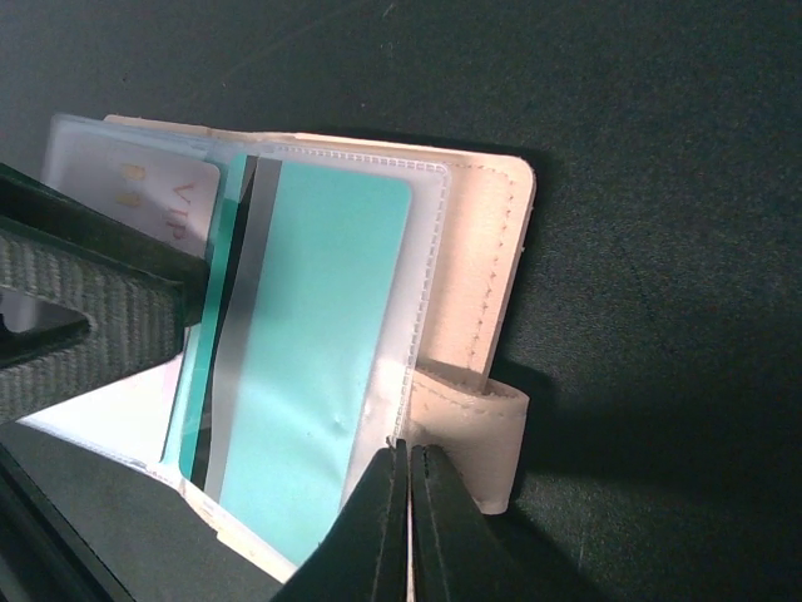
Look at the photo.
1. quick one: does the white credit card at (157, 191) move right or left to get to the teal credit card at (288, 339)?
right
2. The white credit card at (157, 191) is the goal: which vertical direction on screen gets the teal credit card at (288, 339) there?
up
